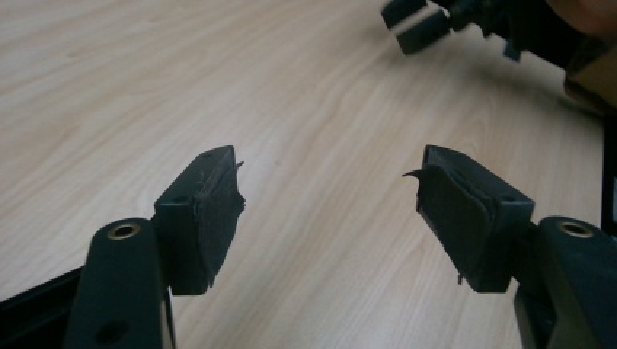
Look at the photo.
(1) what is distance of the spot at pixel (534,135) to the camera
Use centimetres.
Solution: 30.3 cm
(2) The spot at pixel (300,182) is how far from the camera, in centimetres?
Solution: 22.1 cm
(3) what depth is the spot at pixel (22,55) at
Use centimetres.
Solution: 23.4 cm
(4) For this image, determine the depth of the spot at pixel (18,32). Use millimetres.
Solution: 245 mm
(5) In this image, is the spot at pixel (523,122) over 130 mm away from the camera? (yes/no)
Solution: Yes
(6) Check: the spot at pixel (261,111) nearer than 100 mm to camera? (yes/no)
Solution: No
